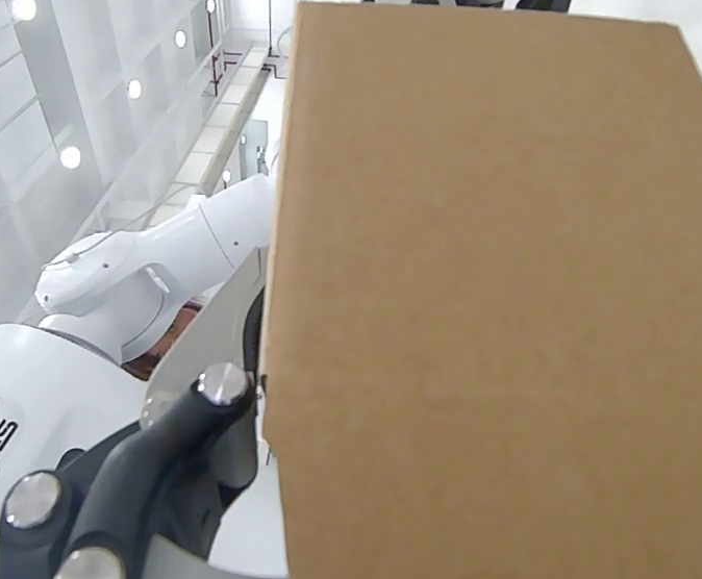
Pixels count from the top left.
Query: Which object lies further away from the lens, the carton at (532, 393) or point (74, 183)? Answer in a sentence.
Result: Comparing point (74, 183) and the carton at (532, 393), the more distant object is point (74, 183).
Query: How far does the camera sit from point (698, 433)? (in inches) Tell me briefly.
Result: The image puts point (698, 433) at a depth of 2.4 inches.
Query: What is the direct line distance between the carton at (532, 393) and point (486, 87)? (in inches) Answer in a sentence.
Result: The direct distance between the carton at (532, 393) and point (486, 87) works out to 2.1 inches.
